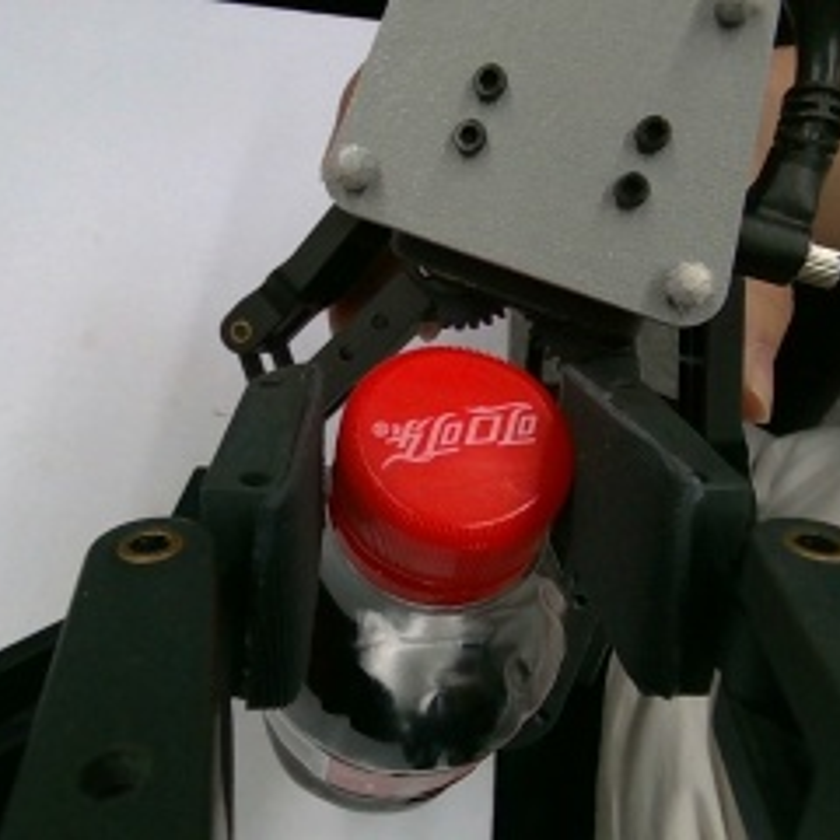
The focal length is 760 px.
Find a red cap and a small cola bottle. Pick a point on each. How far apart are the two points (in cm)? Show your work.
Red cap: at (449, 481), depth ≈ 9.6 cm
Small cola bottle: at (439, 645), depth ≈ 11.4 cm
Difference across the image ≈ 2.6 cm
Depth difference = 11.4 - 9.6 = 1.8 cm
Straight-line distance = √(difference across the image² + depth difference²) = √(2.6² + 1.8²) = 3.2 cm
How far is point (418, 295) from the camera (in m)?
0.162
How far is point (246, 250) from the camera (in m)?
0.363
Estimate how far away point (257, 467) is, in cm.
8.4
